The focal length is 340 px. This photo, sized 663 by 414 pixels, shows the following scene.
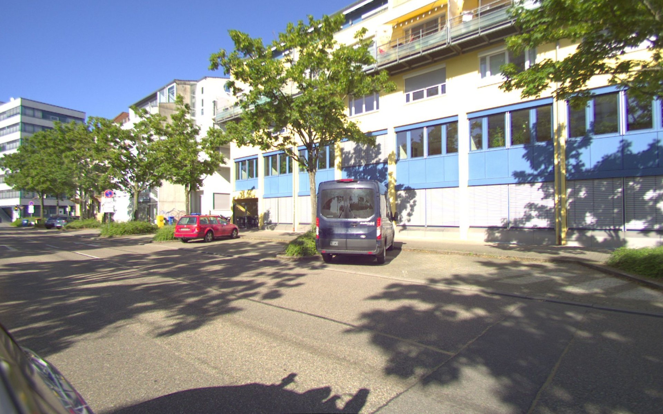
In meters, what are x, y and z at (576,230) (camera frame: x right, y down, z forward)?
(10.15, 0.96, 13.98)

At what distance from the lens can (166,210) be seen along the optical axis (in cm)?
4078

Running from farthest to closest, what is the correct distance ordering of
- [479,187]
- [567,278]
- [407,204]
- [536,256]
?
1. [407,204]
2. [479,187]
3. [536,256]
4. [567,278]

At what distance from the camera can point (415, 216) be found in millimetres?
18625

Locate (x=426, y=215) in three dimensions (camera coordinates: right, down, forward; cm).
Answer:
(530, 50, 1822)

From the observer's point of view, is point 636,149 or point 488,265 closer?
point 488,265

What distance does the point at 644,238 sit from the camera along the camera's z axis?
1246cm

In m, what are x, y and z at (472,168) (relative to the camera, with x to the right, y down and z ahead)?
(7.11, -1.77, 16.70)

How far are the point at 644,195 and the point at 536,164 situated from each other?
3711mm

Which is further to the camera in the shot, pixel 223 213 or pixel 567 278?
pixel 223 213

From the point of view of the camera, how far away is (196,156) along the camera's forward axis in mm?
20615

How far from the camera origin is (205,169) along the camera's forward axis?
2115cm

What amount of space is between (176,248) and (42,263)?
18.5ft

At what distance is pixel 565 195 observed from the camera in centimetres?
1410

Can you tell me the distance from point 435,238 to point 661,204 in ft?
27.9

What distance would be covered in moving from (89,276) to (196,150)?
12.9m

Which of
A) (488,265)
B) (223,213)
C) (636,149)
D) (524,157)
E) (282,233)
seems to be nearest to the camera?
(488,265)

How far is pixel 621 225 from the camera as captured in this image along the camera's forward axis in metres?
13.0

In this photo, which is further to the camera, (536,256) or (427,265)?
(536,256)

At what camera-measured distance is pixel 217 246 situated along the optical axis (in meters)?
17.2

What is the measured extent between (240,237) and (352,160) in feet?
28.8

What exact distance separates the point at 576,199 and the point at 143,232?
1085 inches

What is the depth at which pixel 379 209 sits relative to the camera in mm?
9691
